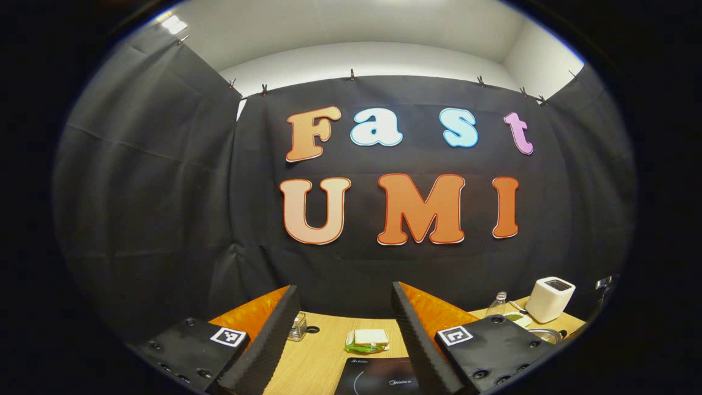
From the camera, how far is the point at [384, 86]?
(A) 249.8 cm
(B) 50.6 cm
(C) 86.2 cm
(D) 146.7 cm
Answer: (C)
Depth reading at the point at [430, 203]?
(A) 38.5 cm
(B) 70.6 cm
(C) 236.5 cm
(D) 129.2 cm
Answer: (B)
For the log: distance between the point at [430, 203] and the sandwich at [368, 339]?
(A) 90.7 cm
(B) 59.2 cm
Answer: (B)
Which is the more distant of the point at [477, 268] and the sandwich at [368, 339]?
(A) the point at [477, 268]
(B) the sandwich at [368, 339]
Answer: (A)
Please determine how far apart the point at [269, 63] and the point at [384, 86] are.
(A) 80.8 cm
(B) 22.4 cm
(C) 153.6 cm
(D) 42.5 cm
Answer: (C)
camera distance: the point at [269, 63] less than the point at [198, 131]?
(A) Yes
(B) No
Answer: (B)
